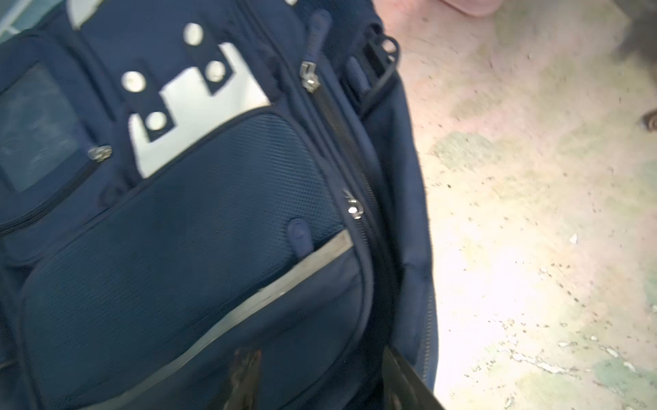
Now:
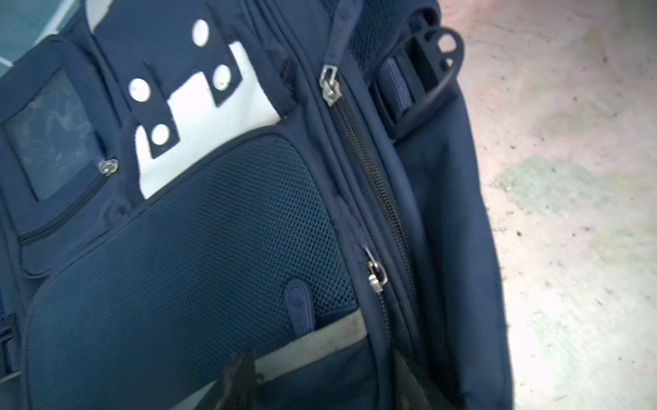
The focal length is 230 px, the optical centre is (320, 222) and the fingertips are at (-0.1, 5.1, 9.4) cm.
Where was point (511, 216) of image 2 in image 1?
[443, 174]
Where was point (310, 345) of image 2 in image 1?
[312, 261]
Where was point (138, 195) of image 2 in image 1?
[136, 176]
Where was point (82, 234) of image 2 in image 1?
[74, 216]
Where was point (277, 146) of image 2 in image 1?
[270, 121]
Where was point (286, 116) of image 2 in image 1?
[275, 101]
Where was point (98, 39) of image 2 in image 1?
[84, 36]
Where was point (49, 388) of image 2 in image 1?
[54, 362]
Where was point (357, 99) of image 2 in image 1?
[330, 86]
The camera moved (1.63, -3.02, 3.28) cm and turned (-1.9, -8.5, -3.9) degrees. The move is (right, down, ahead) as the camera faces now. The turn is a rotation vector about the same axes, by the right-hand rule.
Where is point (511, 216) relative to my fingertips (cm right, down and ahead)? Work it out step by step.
Same point in image 1: (443, 174)
Lens distortion: small, but non-square pixels can throw off triangulation
Estimated depth: about 13.2 cm
Right of the camera = (x - centre x) * depth / focal length = (511 - 320) * 13.2 / 230 = 11.0 cm
Down from the camera = (y - centre y) * depth / focal length = (216 - 222) * 13.2 / 230 = -0.3 cm
From the fingertips = (right, down, depth) - fingertips = (11.0, -0.3, 13.2) - (-0.1, 5.1, 9.4) = (11.1, -5.4, 3.8) cm
Would the fingertips close on that exact spot? no
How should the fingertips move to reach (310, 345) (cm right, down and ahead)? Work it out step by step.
Same point in image 1: (312, 261)
Lens distortion: small
With the camera's turn undone = (312, 261) rotated by (1.9, 8.5, 3.9) degrees = (344, 254)
Disparity in y = 254 - 345 = -91 px
Pixels from centre = 254 - 222 = 32 px
Depth = (focal length * move down - pixels from centre * move ahead) / disparity = (230 * (-3.02) - 32 * 3.28) / (-91) = (-694.6 - 104.96) / (-91) = -799.56 / (-91) = 8.8 cm
Right of the camera: about -0.4 cm
Down from the camera: about 4.4 cm
From the fingertips = (right, down, depth) - fingertips = (-0.4, 4.4, 8.8) - (-0.1, 5.1, 9.4) = (-0.3, -0.7, -0.6) cm
Would the fingertips close on that exact spot? yes
